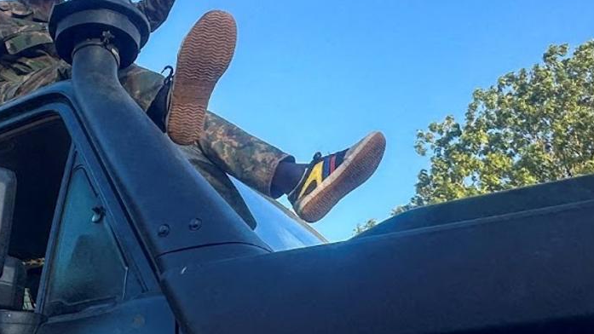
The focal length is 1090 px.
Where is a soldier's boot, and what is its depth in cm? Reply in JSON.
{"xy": [198, 75], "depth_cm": 223.5}
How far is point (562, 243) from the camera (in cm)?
108.3
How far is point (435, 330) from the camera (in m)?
1.10
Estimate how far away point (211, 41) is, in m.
2.25
